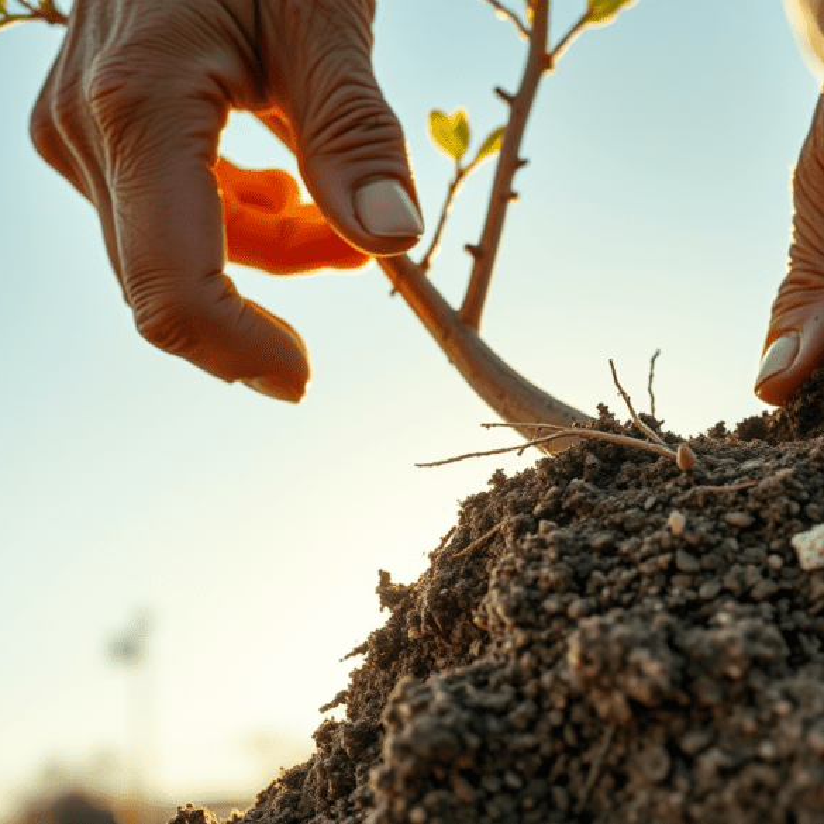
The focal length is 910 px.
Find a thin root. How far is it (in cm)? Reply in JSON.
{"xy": [596, 766], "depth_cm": 15.1}
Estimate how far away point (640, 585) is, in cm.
16.9
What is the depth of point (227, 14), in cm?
24.1
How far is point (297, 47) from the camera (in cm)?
24.4
